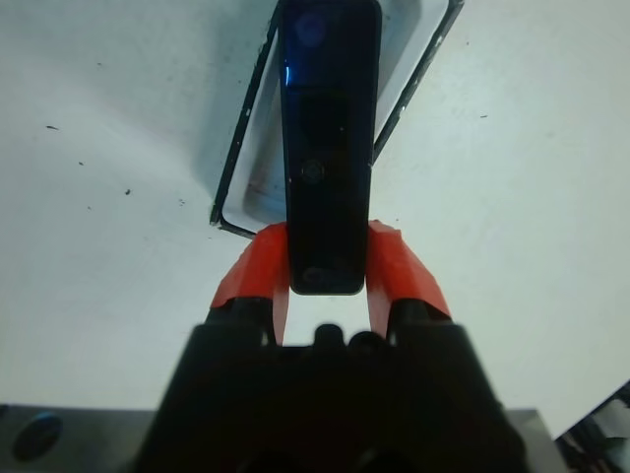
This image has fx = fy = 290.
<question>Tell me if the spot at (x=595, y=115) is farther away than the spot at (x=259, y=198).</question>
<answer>Yes.</answer>
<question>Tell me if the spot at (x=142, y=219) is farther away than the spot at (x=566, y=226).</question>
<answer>No.</answer>
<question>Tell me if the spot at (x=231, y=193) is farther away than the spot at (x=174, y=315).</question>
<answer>No.</answer>
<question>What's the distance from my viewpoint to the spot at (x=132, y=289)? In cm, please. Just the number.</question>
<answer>14.3</answer>
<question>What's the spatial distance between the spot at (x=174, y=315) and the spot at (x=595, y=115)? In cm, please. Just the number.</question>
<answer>25.0</answer>
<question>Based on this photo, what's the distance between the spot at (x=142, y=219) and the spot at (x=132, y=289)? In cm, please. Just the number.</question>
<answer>3.9</answer>
